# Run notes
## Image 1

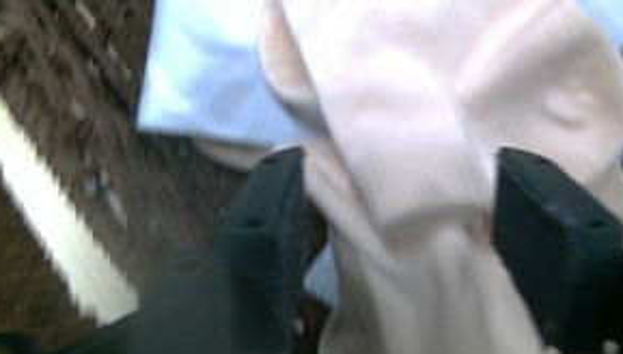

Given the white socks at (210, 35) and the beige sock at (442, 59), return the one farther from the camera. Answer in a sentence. That would be the white socks.
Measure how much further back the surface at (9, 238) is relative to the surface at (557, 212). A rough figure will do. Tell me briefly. 3 cm farther.
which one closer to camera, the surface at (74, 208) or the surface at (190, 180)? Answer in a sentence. The surface at (74, 208) is nearer the lens.
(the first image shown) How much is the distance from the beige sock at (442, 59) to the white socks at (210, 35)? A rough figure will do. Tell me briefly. Straight line: 9 cm.
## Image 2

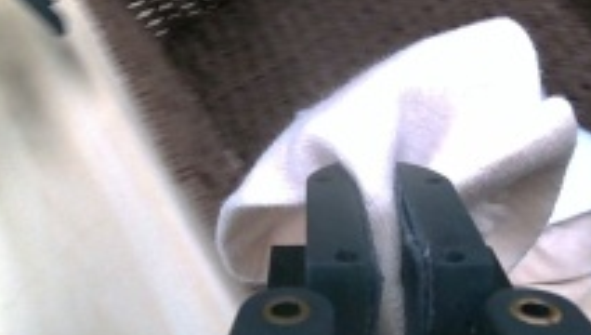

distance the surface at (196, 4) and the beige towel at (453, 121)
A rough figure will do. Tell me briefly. Estimated: 30 cm.
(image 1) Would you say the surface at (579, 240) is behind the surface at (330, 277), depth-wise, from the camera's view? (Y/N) N
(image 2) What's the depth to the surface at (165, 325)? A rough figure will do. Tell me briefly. Roughly 35 cm from the viewpoint.
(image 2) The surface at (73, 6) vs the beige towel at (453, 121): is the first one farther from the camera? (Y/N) Y
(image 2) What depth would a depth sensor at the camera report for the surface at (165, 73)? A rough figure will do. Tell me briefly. Roughly 35 cm.
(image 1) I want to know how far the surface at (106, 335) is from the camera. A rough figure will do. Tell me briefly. Looks like 7 cm.
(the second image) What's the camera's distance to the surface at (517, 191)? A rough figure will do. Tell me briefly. Roughly 15 cm from the viewpoint.
